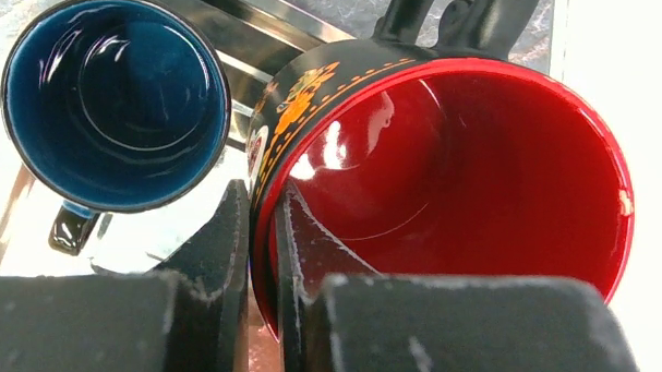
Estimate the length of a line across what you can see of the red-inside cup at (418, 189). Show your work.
True span ≈ 9.4 cm
Opposite edges: (262, 204), (626, 170)
Apparent span = √((626 − 262)² + (204 − 170)²) = 366 px
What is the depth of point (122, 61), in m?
0.260
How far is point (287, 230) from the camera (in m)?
0.099
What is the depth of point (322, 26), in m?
0.267
